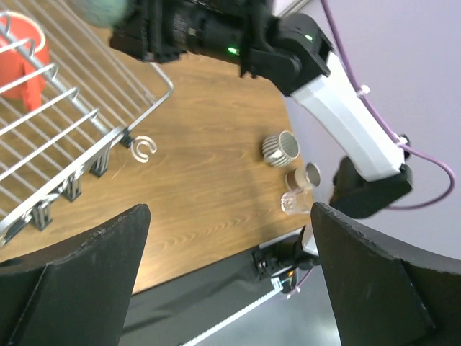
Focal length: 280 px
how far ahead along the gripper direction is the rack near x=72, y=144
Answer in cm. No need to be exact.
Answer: 27 cm forward.
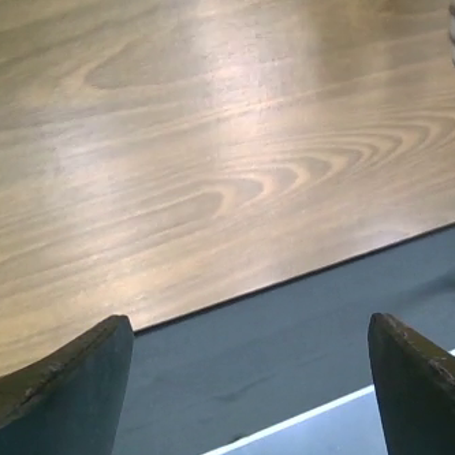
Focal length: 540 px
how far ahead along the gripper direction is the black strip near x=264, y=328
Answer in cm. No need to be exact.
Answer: 11 cm forward.
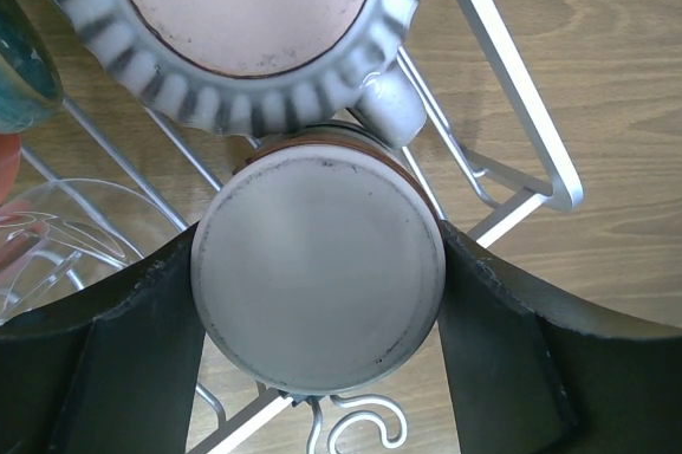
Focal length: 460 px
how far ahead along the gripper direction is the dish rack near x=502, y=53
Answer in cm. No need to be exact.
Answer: 5 cm forward.
